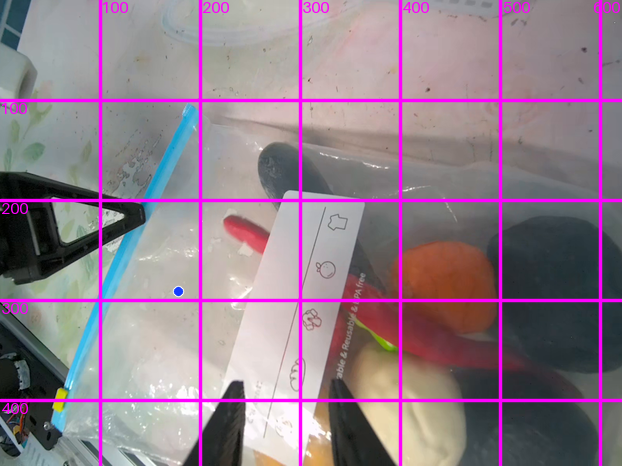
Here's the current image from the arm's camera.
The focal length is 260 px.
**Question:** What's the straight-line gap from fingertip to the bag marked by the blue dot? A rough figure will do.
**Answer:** 0.22 m

